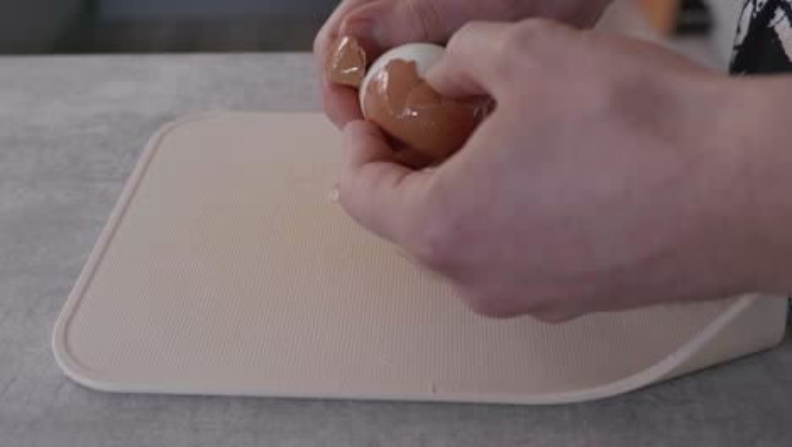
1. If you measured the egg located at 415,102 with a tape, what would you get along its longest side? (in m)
0.062 m.
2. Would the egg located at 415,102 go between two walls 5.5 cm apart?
Yes.
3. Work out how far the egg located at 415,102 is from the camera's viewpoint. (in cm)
51.7 cm.
